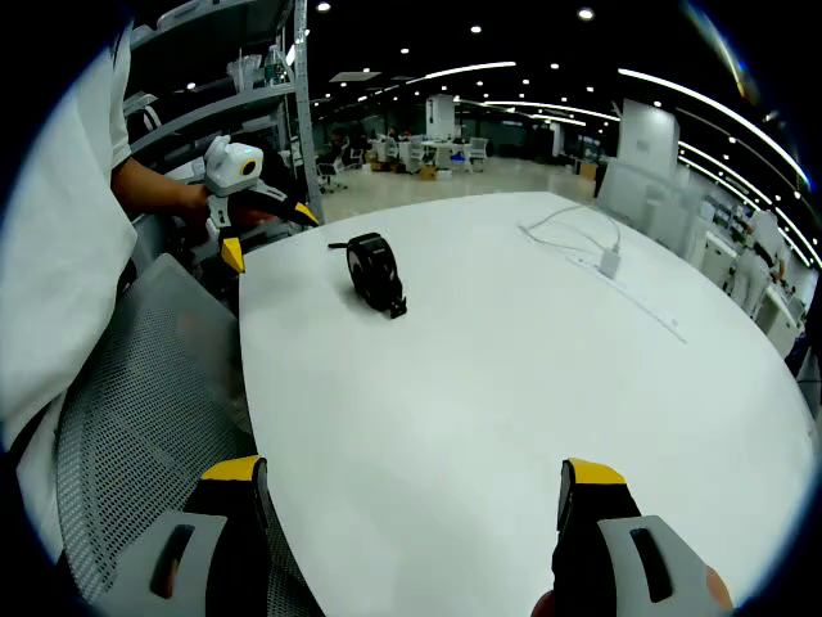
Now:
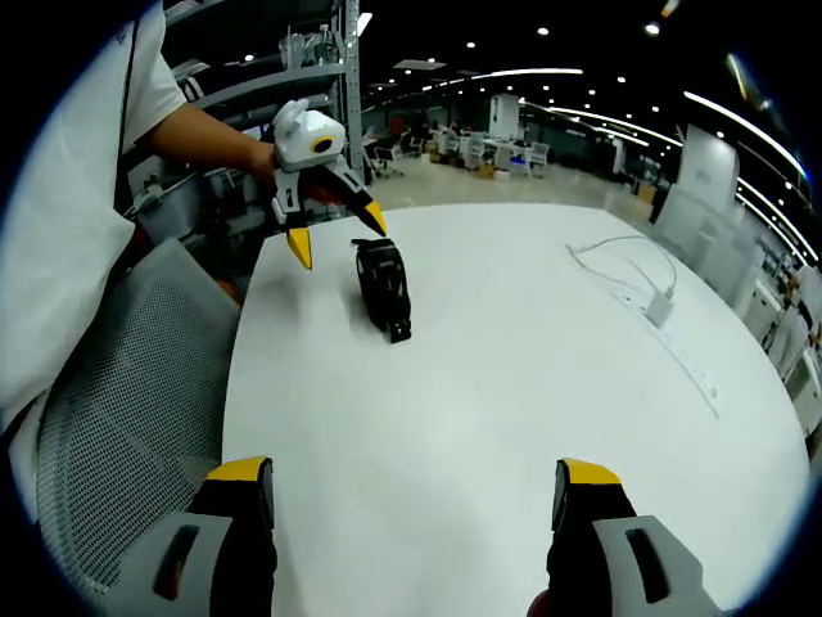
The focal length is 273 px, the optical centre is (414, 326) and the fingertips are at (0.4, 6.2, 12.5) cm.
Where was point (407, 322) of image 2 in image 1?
[402, 299]
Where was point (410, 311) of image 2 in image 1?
[402, 290]
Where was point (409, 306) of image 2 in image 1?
[400, 286]
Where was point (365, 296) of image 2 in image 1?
[357, 287]
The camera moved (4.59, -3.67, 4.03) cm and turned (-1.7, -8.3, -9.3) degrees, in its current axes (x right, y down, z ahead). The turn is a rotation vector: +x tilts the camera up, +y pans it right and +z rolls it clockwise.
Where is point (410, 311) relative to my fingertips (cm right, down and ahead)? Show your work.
Match in image 1: (402, 290)
Lens distortion: small
With the camera's turn undone = (402, 290) rotated by (1.7, 8.3, 9.3) degrees = (448, 283)
Disparity in x = 448 - 410 = 38 px
Pixels from centre = 448 - 414 = 34 px
Depth = (focal length × move right - pixels from centre × move ahead) / disparity = (273 × 4.59 - 34 × 4.03) / 38 = (1253.07 - 137.02) / 38 = 1116.05 / 38 = 29.4 cm
Right of the camera = (x - centre x) × depth / focal length = (410 - 414) × 29.4 / 273 = -0.4 cm
Down from the camera = (y - centre y) × depth / focal length = (311 - 326) × 29.4 / 273 = -1.6 cm
Offset = (right, down, depth) - fingertips = (-0.4, -1.6, 29.4) - (0.4, 6.2, 12.5) = (-0.8, -7.8, 16.9) cm
If I closed now, would that point be between the fingertips? no
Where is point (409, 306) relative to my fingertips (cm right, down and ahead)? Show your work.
Match in image 1: (400, 286)
Lens distortion: small
With the camera's turn undone = (400, 286) rotated by (1.7, 8.3, 9.3) degrees = (447, 279)
Disparity in x = 447 - 409 = 38 px
Pixels from centre = 447 - 414 = 33 px
Depth = (focal length × move right - pixels from centre × move ahead) / disparity = (273 × 4.59 - 33 × 4.03) / 38 = (1253.07 - 132.99) / 38 = 1120.08 / 38 = 29.5 cm
Right of the camera = (x - centre x) × depth / focal length = (409 - 414) × 29.5 / 273 = -0.5 cm
Down from the camera = (y - centre y) × depth / focal length = (306 - 326) × 29.5 / 273 = -2.2 cm
Offset = (right, down, depth) - fingertips = (-0.5, -2.2, 29.5) - (0.4, 6.2, 12.5) = (-0.9, -8.4, 17.0) cm
If I closed now, would that point be between the fingertips? no
